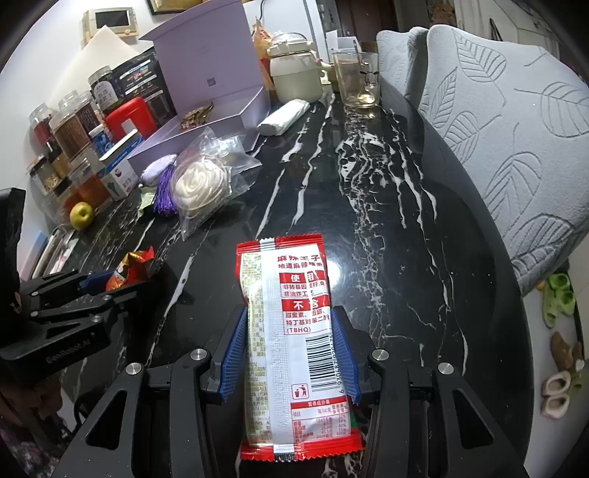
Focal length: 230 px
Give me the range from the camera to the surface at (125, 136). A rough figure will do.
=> Roughly 30 centimetres
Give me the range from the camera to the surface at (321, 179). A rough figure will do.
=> Roughly 22 centimetres
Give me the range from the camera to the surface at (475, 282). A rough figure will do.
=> Roughly 12 centimetres
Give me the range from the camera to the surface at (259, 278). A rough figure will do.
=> Roughly 13 centimetres
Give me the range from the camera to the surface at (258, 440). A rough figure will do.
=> Roughly 8 centimetres
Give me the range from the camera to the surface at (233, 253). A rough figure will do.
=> Roughly 18 centimetres
